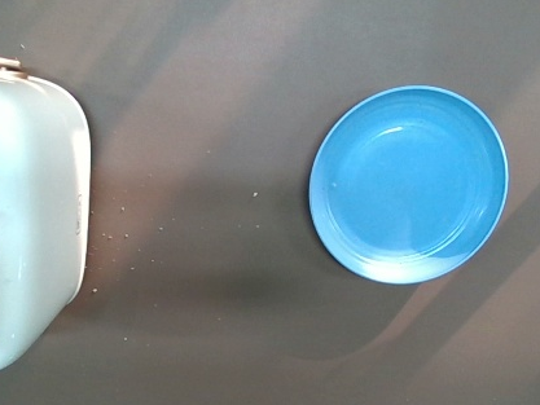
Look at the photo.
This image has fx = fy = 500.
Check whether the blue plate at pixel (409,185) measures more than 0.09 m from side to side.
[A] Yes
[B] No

A

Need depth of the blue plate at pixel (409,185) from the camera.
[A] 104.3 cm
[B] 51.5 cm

B

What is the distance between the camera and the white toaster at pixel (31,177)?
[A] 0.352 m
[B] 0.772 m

A

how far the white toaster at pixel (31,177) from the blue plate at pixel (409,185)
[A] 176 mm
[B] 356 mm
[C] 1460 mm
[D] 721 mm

B

